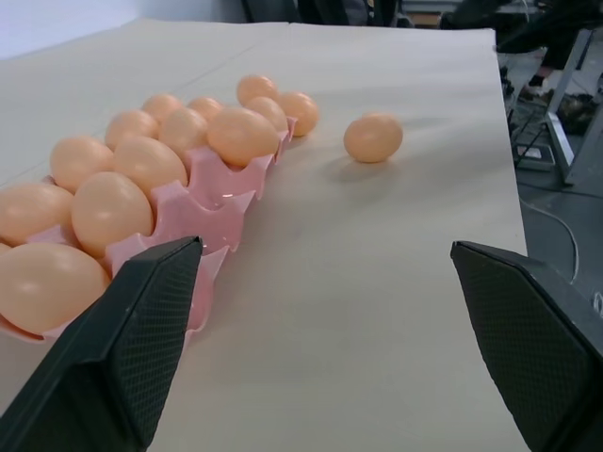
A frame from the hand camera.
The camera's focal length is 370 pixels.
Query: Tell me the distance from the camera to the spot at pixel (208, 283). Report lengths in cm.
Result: 16.7 centimeters
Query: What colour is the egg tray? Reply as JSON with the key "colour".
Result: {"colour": "pink"}
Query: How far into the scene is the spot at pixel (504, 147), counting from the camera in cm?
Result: 30.3 centimeters
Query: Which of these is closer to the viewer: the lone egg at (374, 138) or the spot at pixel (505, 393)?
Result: the spot at pixel (505, 393)
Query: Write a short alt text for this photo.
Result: A robot gripper's view of a tabletop with eggs in a pink tray and one egg set apart.
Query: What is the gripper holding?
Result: Nothing
